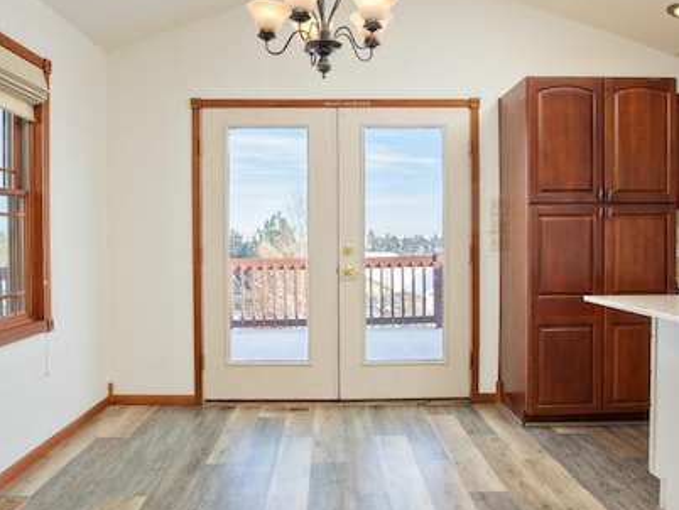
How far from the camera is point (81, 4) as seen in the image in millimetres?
3179

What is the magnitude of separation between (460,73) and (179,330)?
2.73m

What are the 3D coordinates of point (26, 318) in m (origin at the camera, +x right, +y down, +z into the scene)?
(-1.75, 0.35, 3.01)

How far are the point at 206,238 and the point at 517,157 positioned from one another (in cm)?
220

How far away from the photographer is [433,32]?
392 cm

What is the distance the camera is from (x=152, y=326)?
12.9ft

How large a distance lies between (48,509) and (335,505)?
130cm

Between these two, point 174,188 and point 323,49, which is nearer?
point 323,49

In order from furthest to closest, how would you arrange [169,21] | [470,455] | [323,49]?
1. [169,21]
2. [470,455]
3. [323,49]

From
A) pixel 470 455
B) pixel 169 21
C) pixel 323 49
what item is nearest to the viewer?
pixel 323 49

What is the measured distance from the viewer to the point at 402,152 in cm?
395

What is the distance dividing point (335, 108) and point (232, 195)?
96 centimetres

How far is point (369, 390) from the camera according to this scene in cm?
399

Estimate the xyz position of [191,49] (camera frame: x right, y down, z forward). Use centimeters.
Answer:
(-106, -147, 387)

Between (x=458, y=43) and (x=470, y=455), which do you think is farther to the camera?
(x=458, y=43)

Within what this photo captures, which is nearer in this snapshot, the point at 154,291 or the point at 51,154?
the point at 51,154

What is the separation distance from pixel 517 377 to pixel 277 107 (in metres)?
2.47

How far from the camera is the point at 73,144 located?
135 inches

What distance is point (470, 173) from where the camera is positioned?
12.9 ft

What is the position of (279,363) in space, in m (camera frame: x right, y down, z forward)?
(-0.44, 0.79, 3.96)

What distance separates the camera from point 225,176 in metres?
3.89

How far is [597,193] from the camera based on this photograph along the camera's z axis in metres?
3.45

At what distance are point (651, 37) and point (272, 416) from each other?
3.71m
